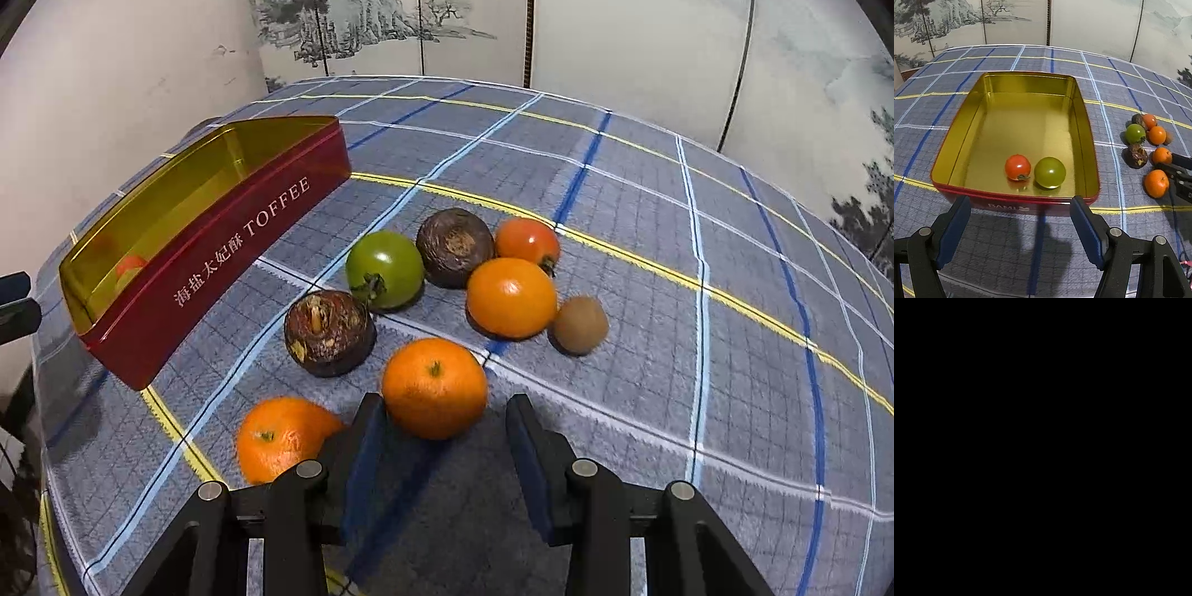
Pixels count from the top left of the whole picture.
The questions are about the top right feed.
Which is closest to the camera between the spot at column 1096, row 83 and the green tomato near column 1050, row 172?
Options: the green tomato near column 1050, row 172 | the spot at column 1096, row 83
the green tomato near column 1050, row 172
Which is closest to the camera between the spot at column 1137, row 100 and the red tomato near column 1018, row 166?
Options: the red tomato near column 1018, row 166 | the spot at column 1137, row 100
the red tomato near column 1018, row 166
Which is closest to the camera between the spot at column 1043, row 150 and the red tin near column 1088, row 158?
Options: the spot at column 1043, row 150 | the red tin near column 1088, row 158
the red tin near column 1088, row 158
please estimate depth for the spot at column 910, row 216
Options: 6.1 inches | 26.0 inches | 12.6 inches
6.1 inches
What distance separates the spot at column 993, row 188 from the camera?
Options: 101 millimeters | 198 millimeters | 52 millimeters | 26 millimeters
198 millimeters
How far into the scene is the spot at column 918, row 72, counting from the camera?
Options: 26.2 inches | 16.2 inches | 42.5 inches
16.2 inches
